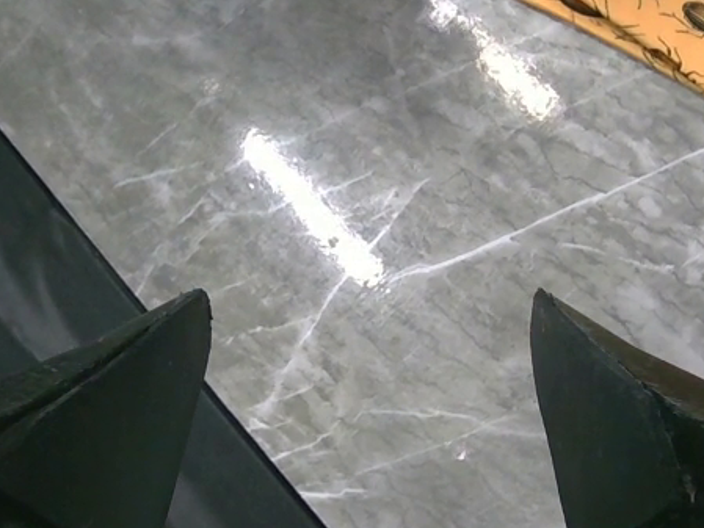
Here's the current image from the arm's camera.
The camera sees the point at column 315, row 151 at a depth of 292 mm.
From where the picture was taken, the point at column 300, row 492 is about 300 mm away.
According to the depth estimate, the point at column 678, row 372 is 94 mm from the camera.
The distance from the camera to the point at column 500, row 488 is 270 mm.
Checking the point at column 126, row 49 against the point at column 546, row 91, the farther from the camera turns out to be the point at column 126, row 49.
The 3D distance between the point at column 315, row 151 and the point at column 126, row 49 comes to 121 mm.
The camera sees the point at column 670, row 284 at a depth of 246 mm.
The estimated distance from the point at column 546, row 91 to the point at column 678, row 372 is 191 mm.
